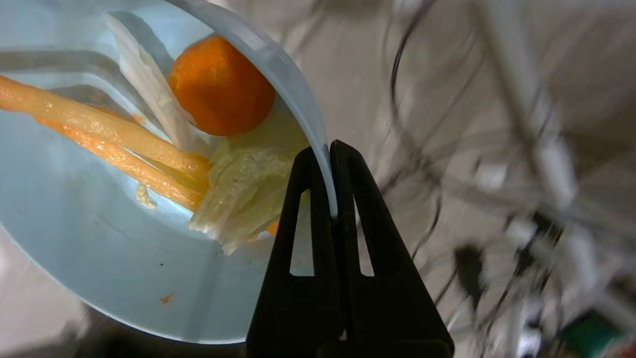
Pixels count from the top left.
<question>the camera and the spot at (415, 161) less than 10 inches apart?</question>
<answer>nope</answer>
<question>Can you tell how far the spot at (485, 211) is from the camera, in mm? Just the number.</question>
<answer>722</answer>
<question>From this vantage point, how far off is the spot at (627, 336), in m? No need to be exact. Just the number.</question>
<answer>0.88</answer>
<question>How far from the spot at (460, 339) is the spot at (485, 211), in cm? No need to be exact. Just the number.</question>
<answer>34</answer>
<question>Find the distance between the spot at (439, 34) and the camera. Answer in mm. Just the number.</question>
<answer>548</answer>
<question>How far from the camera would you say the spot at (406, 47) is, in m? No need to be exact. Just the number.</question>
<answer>0.55</answer>
